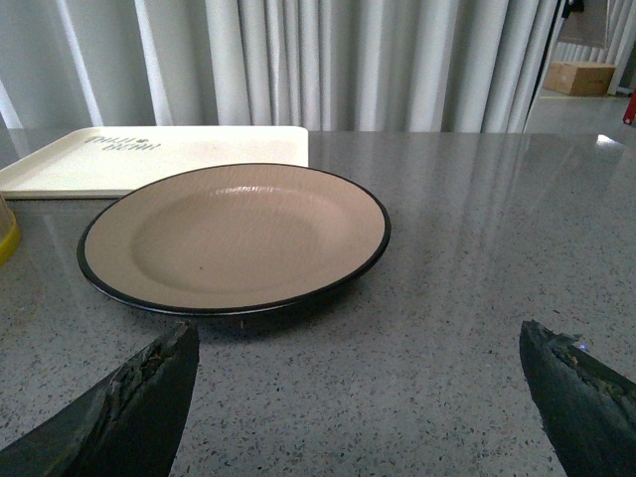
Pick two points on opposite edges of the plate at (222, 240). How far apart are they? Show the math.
Actual span ~ 21.6 cm
Opposite edges: (77, 257), (388, 222)
Apparent span = sqrt((388 - 77)**2 + (257 - 222)**2) = 313 px
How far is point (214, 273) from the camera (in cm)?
30.3
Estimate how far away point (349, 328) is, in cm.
26.6
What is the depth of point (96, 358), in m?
0.241
